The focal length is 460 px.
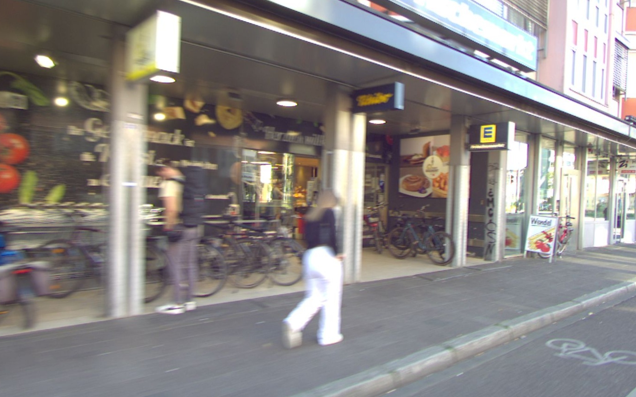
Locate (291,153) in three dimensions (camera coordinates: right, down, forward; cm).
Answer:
(-60, -96, 1039)

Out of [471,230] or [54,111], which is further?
[471,230]

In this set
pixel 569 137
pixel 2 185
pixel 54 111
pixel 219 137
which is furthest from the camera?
pixel 569 137

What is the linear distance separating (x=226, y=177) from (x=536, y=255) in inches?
308

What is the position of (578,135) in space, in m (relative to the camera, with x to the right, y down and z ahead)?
(7.64, -1.78, 14.20)

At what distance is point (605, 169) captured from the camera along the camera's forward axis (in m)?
16.7

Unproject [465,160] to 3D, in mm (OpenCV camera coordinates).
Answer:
(2943, -729, 9502)

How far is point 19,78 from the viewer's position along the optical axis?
259 inches

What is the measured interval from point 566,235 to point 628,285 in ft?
12.7

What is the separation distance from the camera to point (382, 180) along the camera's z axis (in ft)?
41.5

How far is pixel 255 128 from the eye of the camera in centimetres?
956

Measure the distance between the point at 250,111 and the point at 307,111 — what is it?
1258mm

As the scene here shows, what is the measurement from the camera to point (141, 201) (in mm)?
4891

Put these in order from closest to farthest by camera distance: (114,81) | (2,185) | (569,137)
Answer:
(114,81) → (2,185) → (569,137)

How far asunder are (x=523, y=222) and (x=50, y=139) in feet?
34.6

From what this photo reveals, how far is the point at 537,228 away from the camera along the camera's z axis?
11.6 metres

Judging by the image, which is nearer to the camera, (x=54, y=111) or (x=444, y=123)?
(x=54, y=111)

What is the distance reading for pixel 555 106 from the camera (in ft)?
32.9

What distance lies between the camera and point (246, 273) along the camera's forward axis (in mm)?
6708

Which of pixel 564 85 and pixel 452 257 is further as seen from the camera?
pixel 564 85

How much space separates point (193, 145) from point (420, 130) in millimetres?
6130

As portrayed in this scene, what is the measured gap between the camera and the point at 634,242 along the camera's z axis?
16642 mm

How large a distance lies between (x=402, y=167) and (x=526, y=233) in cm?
340
